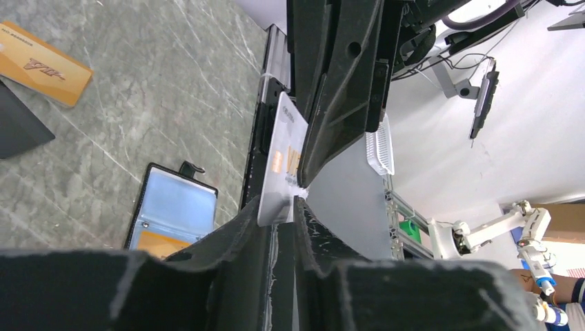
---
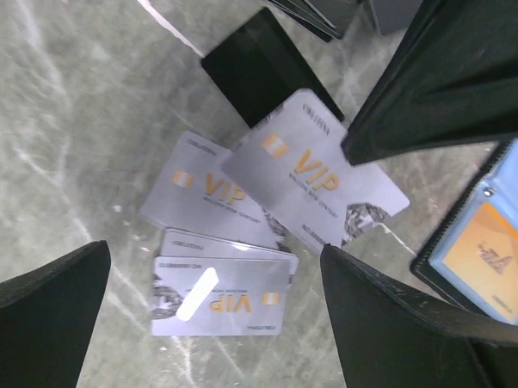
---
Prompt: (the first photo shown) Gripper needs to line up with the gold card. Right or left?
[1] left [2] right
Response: [1]

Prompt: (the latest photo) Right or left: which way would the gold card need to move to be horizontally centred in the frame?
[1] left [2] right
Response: [1]

